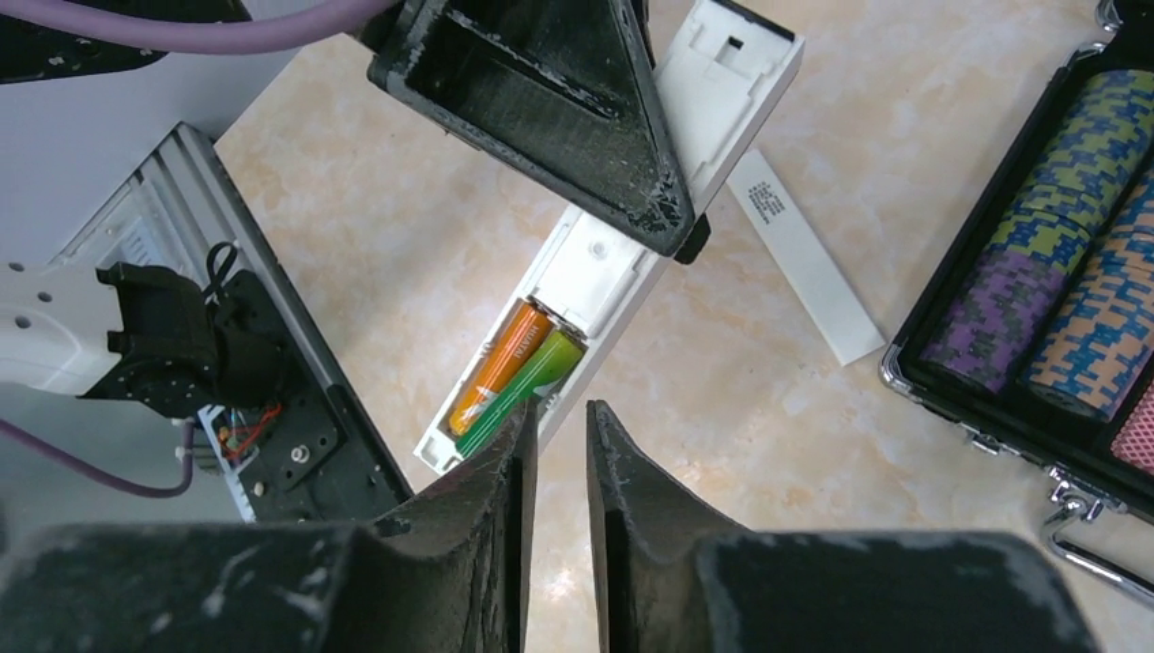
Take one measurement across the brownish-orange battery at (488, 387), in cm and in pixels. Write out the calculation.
Physical size ≈ 4.2 cm
Opposite edges: (457, 434), (539, 312)
Size in pixels = √((539 - 457)² + (434 - 312)²) = 147 px
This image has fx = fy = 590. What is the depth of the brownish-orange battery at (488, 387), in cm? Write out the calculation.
Depth = focal length × physical size / size in pixels = 590 × 4.2 / 147 = 16.9 cm
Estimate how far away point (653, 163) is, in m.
0.144
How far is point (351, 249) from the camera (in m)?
0.497
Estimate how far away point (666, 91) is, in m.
0.149
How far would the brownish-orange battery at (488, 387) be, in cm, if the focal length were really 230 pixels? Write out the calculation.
Depth = focal length × physical size / size in pixels = 230 × 4.2 / 147 = 6.6 cm
